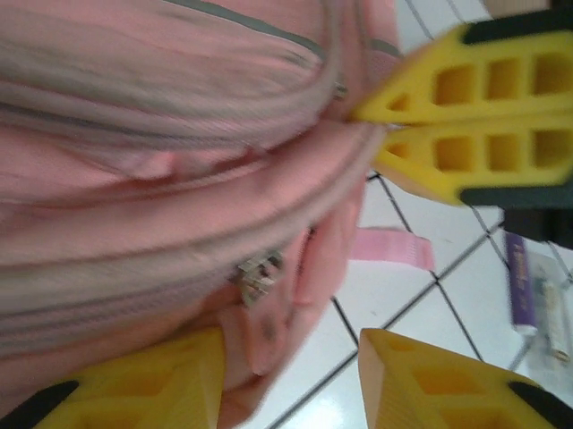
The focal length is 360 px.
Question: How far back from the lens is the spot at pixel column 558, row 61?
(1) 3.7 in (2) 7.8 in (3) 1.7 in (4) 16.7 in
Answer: (1) 3.7 in

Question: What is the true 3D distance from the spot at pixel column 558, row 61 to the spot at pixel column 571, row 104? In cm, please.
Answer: 1.2 cm

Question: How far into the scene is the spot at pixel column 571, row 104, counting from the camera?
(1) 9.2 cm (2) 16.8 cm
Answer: (1) 9.2 cm

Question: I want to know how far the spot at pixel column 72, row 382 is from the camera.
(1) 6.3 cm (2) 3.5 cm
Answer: (1) 6.3 cm

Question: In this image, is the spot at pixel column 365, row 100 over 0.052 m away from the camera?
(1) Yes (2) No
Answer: (1) Yes

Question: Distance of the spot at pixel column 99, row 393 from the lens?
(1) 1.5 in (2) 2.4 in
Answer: (2) 2.4 in

